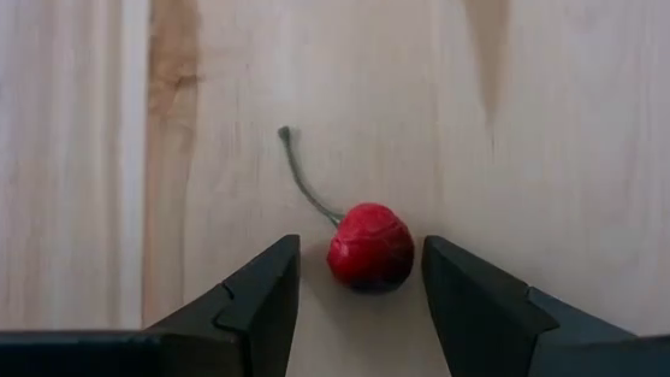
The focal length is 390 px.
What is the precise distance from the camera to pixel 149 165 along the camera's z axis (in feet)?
0.375

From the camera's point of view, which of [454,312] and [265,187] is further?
[265,187]

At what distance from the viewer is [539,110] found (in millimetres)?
121

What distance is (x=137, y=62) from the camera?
0.118 metres

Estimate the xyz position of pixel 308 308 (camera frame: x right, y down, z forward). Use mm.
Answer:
(-8, 34, 110)

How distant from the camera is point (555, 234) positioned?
0.115 m

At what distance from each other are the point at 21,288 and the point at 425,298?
0.114m

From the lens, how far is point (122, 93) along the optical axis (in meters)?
0.117

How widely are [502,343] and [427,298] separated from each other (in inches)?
1.41

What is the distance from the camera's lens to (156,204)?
0.113 meters

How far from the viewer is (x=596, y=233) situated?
0.380 feet

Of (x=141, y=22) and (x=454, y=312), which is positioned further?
(x=141, y=22)

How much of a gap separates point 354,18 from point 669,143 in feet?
0.347

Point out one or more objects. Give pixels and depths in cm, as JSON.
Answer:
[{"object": "red cherry", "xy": [369, 245], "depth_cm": 10.1}]

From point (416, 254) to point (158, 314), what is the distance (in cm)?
7.5

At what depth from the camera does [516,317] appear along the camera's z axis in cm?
6.4

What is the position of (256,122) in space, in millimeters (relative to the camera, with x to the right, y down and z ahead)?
(-24, -20, 117)
